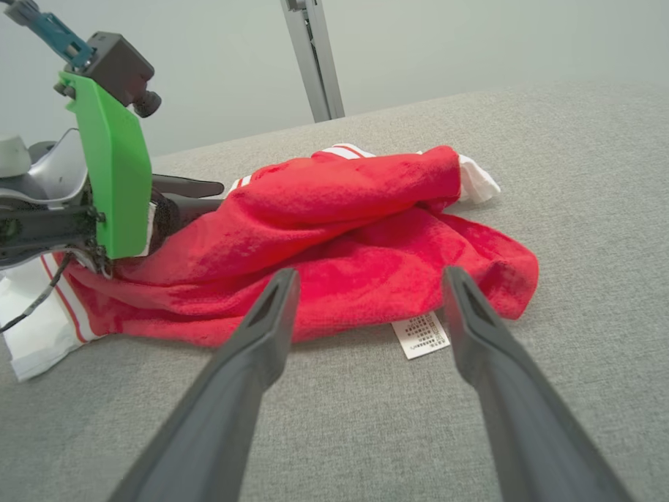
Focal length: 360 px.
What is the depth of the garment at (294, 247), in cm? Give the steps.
True size ~ 27.5 cm
Opposite edges: (65, 271), (487, 227)
Size in the image = sqrt((487 - 65)**2 + (271 - 227)**2) = 424 px
Distance = focal length * true size / size in the image = 360 * 27.5 / 424 = 23.3 cm
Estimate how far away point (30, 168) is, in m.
0.186
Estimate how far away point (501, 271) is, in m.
0.187
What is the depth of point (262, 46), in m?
0.732
